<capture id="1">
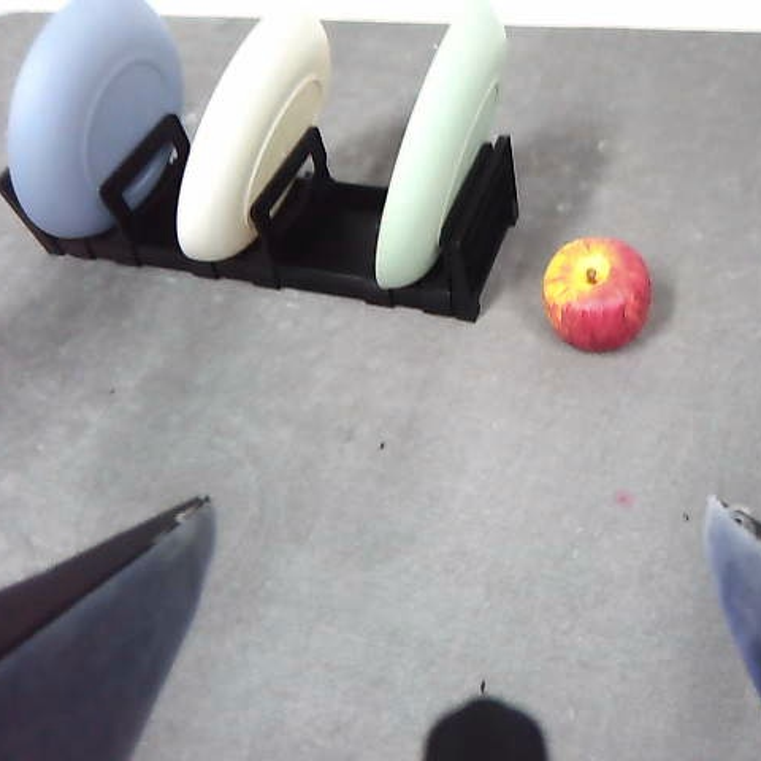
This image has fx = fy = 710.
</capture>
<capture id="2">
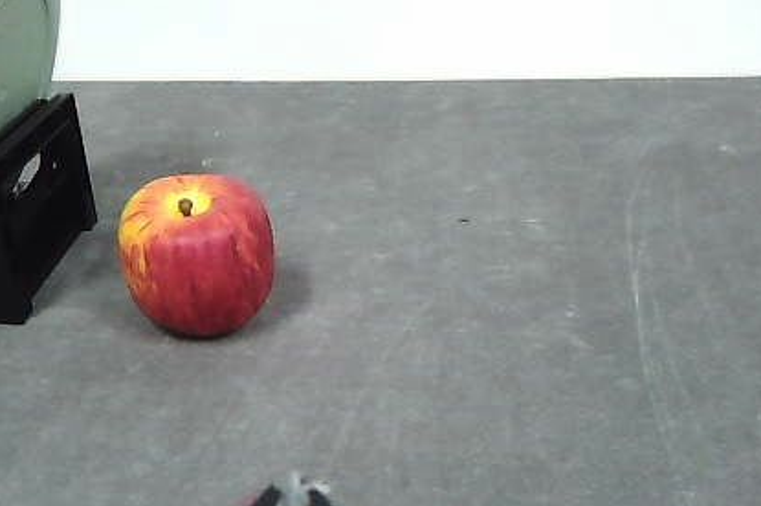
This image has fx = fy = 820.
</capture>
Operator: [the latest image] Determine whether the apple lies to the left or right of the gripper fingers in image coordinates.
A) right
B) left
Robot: B
